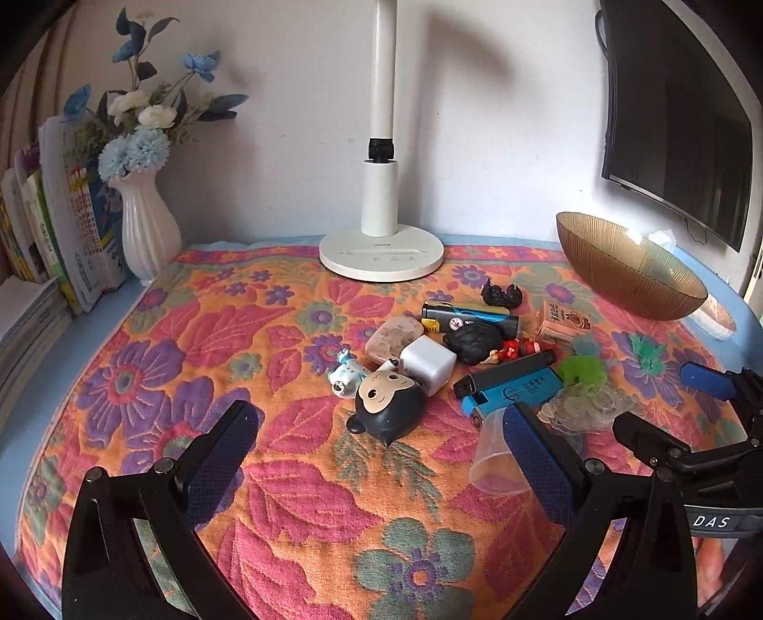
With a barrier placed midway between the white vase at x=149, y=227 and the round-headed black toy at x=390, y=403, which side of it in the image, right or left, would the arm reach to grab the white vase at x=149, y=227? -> left
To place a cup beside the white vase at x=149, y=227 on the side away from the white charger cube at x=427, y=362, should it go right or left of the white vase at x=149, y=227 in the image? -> left
